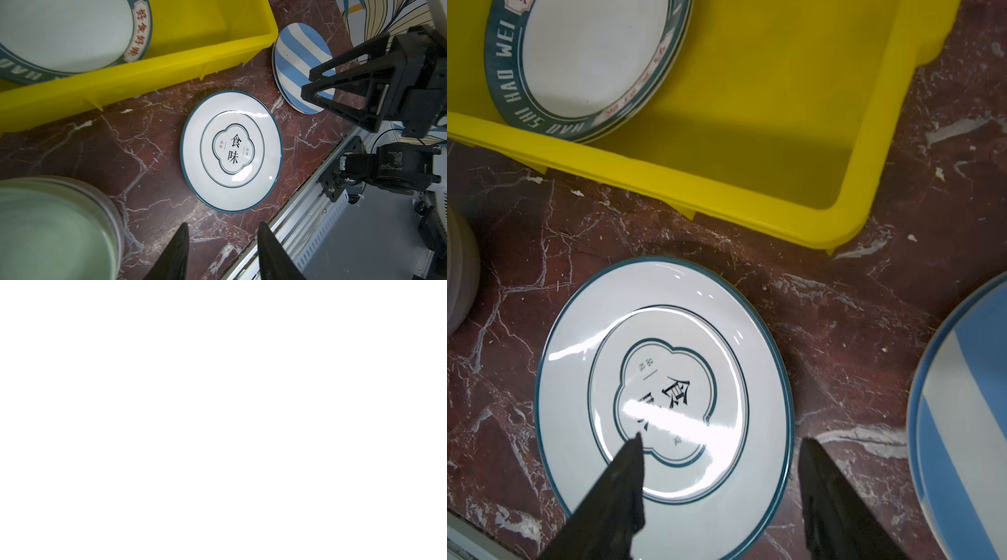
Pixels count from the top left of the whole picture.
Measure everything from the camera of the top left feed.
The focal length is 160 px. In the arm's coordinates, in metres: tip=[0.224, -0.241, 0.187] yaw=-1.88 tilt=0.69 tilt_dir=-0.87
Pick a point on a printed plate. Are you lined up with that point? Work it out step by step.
Printed plate: at (231, 149)
Spot straight below the gripper: (177, 184)
Offset right in the image ≈ 0.096 m
Offset up in the image ≈ 0.054 m
Image right, in the arm's axes = (cos(yaw), sin(yaw)) = (cos(-1.88), sin(-1.88)) = (-0.304, -0.953)
Image up, in the arm's axes = (-sin(yaw), cos(yaw)) = (0.953, -0.304)
Move = offset right * image right + offset up * image up = 0.096 * (-0.304, -0.953) + 0.054 * (0.953, -0.304) = (0.022, -0.108) m
Target = tip + move = (0.224, -0.241) + (0.022, -0.108) = (0.246, -0.349) m
Distance to move = sqrt(0.022^2 + (-0.108)^2) = 0.110 m
Lined up (within 0.02 m)? 0.110 >= 0.02, so no
